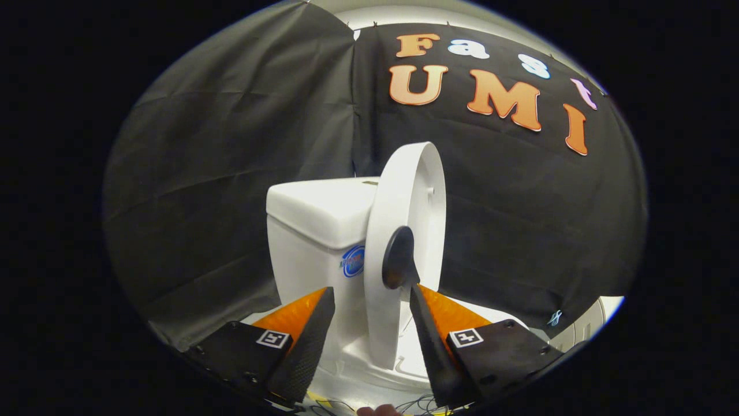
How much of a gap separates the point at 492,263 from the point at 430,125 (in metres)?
0.931

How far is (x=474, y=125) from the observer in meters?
0.752

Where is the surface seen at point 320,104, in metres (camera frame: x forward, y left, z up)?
(0.796, 0.286, 0.663)

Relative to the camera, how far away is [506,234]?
80.4 cm

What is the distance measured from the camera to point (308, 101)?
723 millimetres

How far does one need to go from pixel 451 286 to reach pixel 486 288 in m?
0.234

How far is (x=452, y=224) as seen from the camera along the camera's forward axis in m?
0.956

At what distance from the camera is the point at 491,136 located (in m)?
0.728

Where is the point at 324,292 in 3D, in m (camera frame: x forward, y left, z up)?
(0.136, 0.041, -0.070)

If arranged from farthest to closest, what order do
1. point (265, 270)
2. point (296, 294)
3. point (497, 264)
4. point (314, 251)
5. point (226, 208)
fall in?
point (497, 264)
point (265, 270)
point (226, 208)
point (296, 294)
point (314, 251)

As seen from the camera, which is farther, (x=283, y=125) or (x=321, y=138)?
(x=321, y=138)

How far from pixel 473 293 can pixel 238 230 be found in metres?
1.299

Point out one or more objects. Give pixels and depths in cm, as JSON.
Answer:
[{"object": "black cloth wall", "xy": [231, 144], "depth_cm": 49.0}, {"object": "round blue sticker", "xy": [353, 261], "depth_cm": 19.5}, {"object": "tank", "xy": [320, 231], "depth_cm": 16.0}]

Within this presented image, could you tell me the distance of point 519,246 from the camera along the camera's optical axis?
30.32 inches

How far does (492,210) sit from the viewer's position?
822mm

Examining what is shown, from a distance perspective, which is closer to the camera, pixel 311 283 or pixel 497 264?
pixel 311 283

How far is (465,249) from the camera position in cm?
94.8

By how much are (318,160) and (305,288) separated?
0.861 meters
